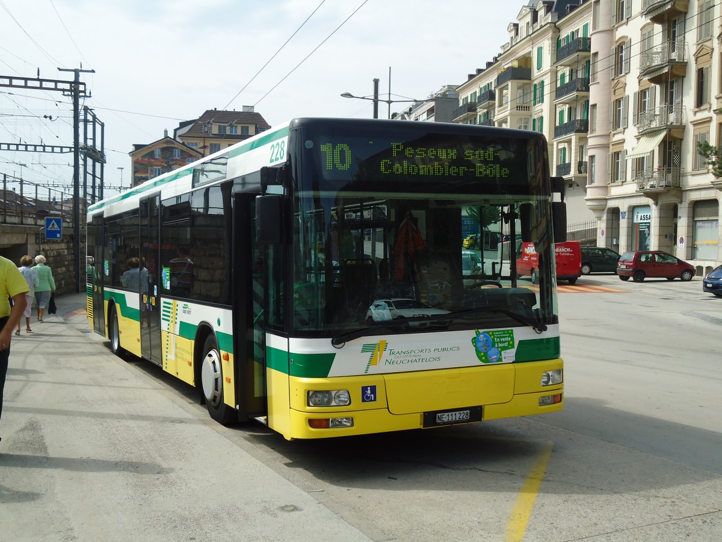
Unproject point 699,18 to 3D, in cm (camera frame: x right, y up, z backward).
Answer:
(1736, 1295, -3944)

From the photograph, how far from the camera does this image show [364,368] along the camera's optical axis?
5797 millimetres

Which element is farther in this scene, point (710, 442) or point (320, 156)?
point (710, 442)

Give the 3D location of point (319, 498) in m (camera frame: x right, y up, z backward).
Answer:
(-0.29, -1.59, -5.39)

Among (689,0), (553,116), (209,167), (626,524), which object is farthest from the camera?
(553,116)

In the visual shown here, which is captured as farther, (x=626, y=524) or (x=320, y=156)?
(x=320, y=156)

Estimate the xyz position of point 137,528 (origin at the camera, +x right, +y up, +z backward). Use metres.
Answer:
(-1.39, -1.60, -4.79)

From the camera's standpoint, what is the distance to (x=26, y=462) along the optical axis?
646cm

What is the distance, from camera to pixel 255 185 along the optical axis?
22.6ft

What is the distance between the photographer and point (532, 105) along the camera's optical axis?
64.6 m

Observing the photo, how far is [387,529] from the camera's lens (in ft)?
15.5

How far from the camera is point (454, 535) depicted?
461 centimetres

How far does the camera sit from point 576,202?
186 feet

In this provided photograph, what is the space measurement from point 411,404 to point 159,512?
6.54ft

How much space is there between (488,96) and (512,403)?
68684 mm

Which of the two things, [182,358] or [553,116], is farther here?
[553,116]

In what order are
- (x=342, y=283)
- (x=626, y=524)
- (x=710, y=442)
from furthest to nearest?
(x=710, y=442) > (x=342, y=283) > (x=626, y=524)

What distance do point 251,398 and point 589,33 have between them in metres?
52.2

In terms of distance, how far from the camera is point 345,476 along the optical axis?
6.00 metres

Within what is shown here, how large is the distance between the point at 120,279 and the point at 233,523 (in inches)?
338

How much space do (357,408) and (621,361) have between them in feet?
27.5

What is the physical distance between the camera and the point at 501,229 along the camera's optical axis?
20.9 feet

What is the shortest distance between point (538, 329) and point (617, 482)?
1.37 metres
